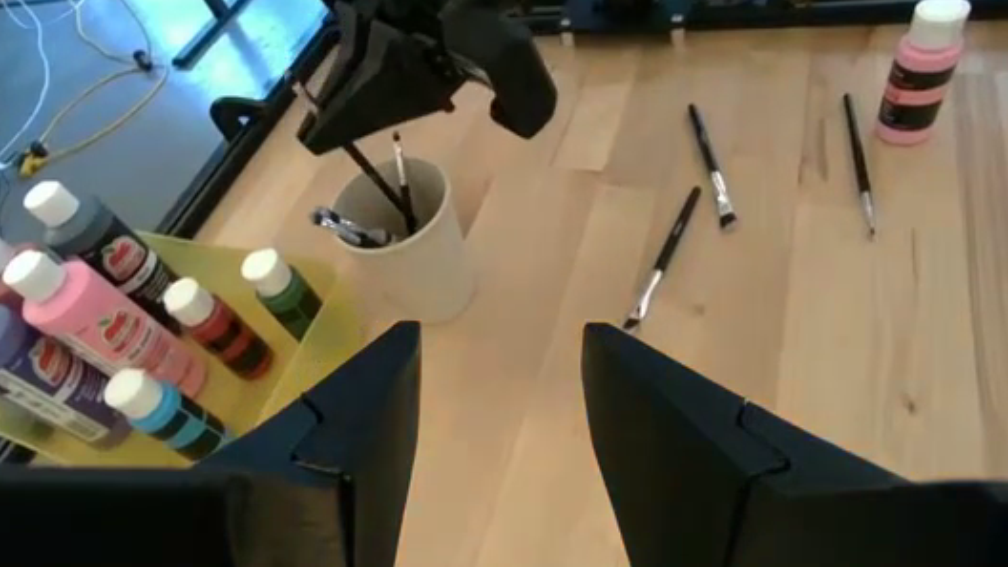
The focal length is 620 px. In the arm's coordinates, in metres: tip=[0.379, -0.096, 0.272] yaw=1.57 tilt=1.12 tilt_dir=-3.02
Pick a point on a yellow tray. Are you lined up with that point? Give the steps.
Yellow tray: at (243, 399)
Spot straight below the gripper: below the picture
Error right in the picture ~ -0.242 m
Error up in the picture ~ 0.172 m
Picture right, in the arm's axes = (cos(yaw), sin(yaw)) = (cos(1.57), sin(1.57)) = (0.001, 1.000)
Picture up, in the arm's axes = (-sin(yaw), cos(yaw)) = (-1.000, 0.001)
Move = error right * picture right + error up * picture up = -0.242 * (0.001, 1.000) + 0.172 * (-1.000, 0.001) = (-0.172, -0.242) m
New position = tip + move = (0.379, -0.096) + (-0.172, -0.242) = (0.207, -0.338) m
Length of the move = sqrt((-0.172)**2 + (-0.242)**2) = 0.297 m
Lined up (within 0.02 m)? 0.297 >= 0.02, so no
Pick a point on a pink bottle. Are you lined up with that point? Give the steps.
Pink bottle: at (79, 310)
Spot straight below the gripper: below the picture
Error right in the picture ~ -0.291 m
Error up in the picture ~ 0.174 m
Picture right, in the arm's axes = (cos(yaw), sin(yaw)) = (cos(1.57), sin(1.57)) = (0.001, 1.000)
Picture up, in the arm's axes = (-sin(yaw), cos(yaw)) = (-1.000, 0.001)
Move = error right * picture right + error up * picture up = -0.291 * (0.001, 1.000) + 0.174 * (-1.000, 0.001) = (-0.174, -0.291) m
New position = tip + move = (0.379, -0.096) + (-0.174, -0.291) = (0.205, -0.387) m
Length of the move = sqrt((-0.174)**2 + (-0.291)**2) = 0.339 m
Lined up (within 0.02 m)? 0.339 >= 0.02, so no
